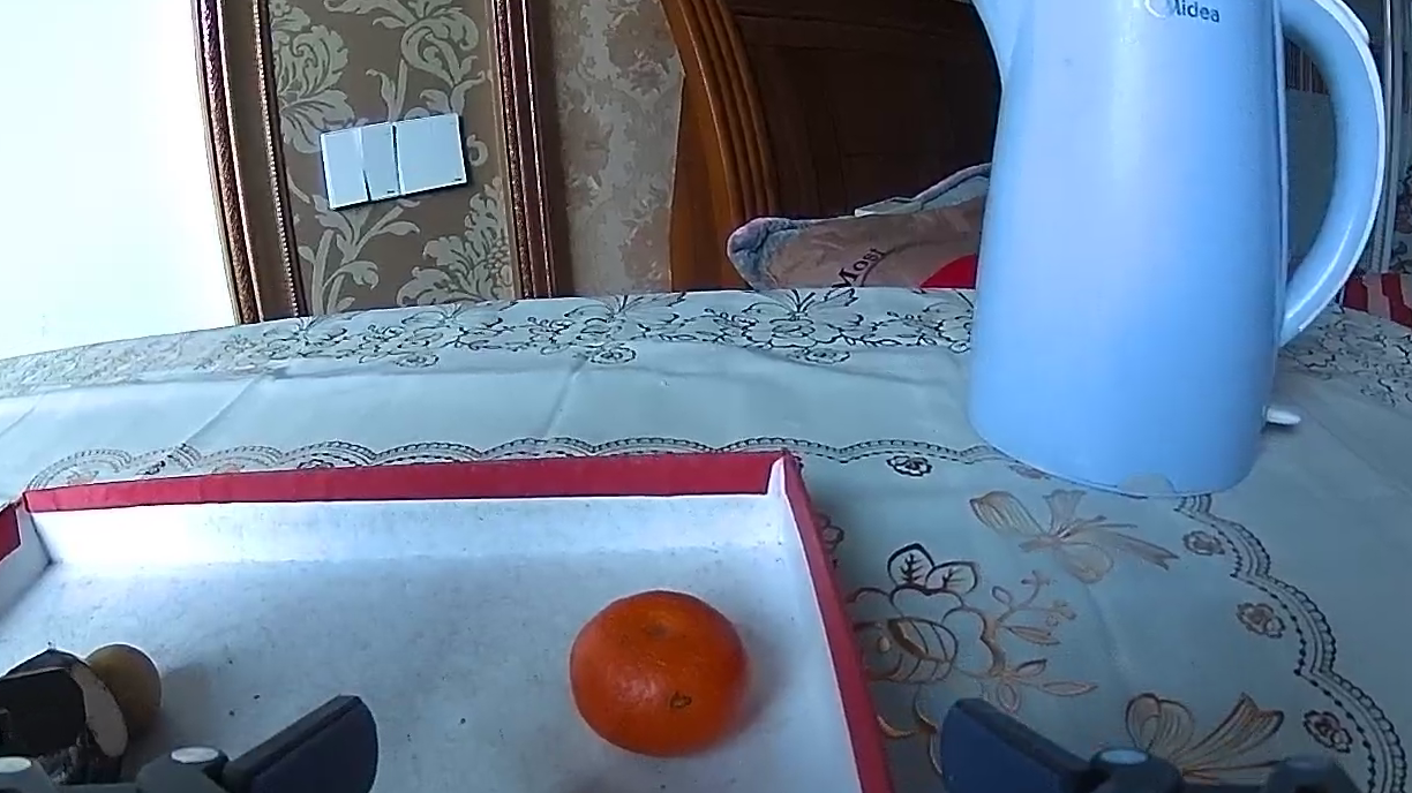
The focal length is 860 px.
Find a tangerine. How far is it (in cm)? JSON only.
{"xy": [655, 667], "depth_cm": 19.9}
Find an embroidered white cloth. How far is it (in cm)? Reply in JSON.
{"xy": [1391, 604], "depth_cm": 22.8}
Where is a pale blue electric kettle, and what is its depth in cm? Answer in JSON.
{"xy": [1135, 308], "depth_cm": 30.0}
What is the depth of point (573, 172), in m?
1.139
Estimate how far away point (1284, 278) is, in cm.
30.2
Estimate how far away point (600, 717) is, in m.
0.204
